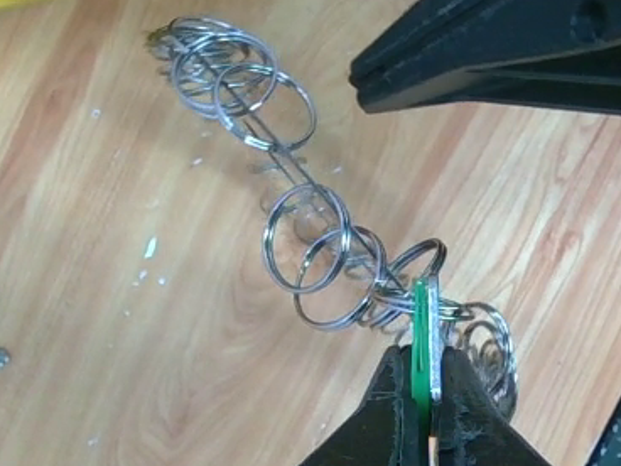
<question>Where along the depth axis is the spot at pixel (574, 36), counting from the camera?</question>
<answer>Estimated at 0.134m.</answer>
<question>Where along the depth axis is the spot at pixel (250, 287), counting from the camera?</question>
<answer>Estimated at 0.300m.</answer>
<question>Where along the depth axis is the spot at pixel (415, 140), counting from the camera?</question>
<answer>Estimated at 0.299m.</answer>
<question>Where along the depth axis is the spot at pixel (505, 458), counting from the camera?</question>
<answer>Estimated at 0.088m.</answer>
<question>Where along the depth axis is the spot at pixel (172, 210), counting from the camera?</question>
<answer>Estimated at 0.297m.</answer>
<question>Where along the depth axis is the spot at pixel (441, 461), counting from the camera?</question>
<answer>Estimated at 0.088m.</answer>
